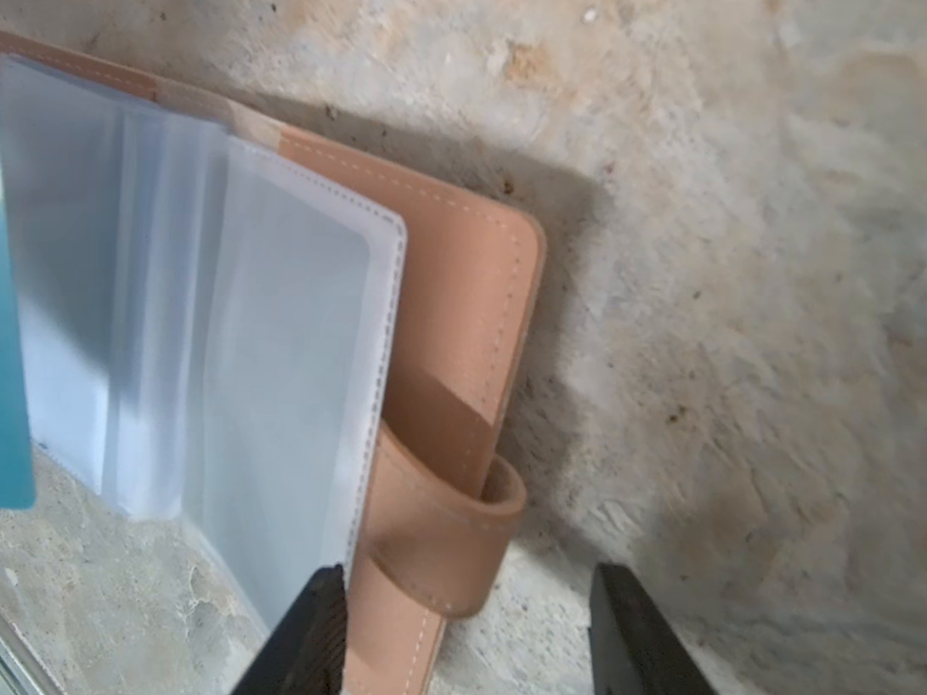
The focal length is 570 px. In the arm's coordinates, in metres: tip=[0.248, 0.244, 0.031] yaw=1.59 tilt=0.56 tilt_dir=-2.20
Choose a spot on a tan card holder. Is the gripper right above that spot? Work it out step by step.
Tan card holder: pixel (447, 494)
Where the gripper would land: (477, 587)
Gap right in the image ≈ -0.005 m
Gap up in the image ≈ 0.015 m
Image right, in the arm's axes = (cos(yaw), sin(yaw)) = (cos(1.59), sin(1.59)) = (-0.019, 1.000)
Image up, in the arm's axes = (-sin(yaw), cos(yaw)) = (-1.000, -0.019)
Move = gap right × image right + gap up × image up = -0.005 × (-0.019, 1.000) + 0.015 × (-1.000, -0.019) = (-0.015, -0.005) m
New position = tip + move = (0.248, 0.244) + (-0.015, -0.005) = (0.233, 0.239) m
Distance to move = √((-0.015)² + (-0.005)²) = 0.016 m
Lined up (within 0.02 m)? 0.016 < 0.02, so yes
